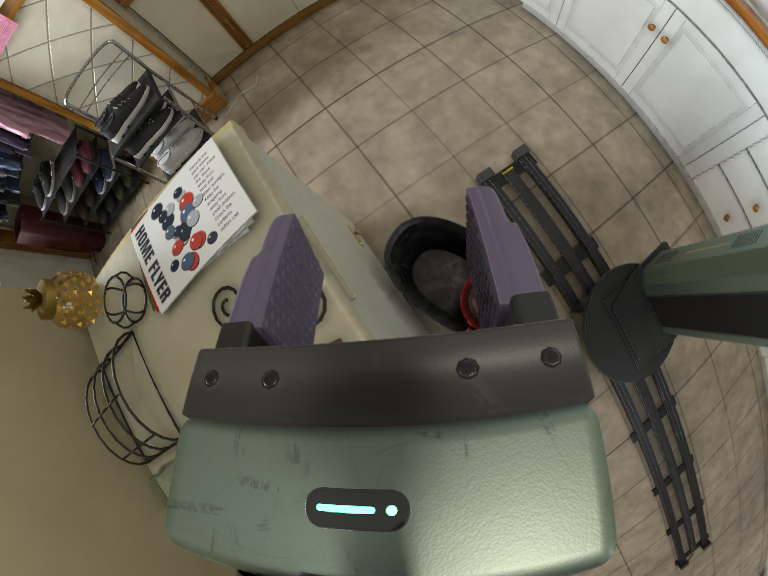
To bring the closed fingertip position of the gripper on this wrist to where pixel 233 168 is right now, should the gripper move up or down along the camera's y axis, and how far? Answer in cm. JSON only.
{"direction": "up", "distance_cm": 18.4}

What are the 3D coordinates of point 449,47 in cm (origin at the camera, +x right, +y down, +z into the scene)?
(33.3, -122.4, 130.5)

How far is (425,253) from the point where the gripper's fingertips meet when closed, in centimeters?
117.7

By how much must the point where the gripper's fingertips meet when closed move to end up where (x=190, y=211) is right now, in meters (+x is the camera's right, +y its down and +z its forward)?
(-0.339, -0.112, 0.355)

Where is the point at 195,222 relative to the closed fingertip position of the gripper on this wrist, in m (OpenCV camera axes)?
(-0.324, -0.091, 0.351)

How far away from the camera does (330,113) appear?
139.8cm

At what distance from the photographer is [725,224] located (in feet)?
2.824

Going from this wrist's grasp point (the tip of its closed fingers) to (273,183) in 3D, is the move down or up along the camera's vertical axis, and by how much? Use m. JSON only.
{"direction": "up", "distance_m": 0.153}

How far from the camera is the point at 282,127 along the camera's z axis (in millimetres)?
1444

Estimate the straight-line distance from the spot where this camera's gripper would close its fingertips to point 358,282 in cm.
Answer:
52.9

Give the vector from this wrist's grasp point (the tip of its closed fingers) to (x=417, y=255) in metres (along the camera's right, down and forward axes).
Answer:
(0.131, -0.106, 1.132)

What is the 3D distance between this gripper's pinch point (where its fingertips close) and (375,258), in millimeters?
1123

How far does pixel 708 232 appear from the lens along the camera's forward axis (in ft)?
3.371

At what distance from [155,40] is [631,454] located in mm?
3004

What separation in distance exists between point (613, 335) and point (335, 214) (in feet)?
3.413

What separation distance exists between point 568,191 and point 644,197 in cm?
42.1

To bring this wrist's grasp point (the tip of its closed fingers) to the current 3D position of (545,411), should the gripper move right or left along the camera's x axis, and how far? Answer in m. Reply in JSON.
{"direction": "right", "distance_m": 0.030}

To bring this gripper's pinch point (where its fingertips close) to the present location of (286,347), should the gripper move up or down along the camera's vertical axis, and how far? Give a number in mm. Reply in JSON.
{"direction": "down", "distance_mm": 35}

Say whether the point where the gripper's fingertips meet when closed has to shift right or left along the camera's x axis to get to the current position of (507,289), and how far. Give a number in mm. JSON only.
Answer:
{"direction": "right", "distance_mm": 31}

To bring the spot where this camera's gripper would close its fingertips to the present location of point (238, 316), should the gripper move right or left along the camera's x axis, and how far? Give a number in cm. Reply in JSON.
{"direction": "left", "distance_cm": 4.5}
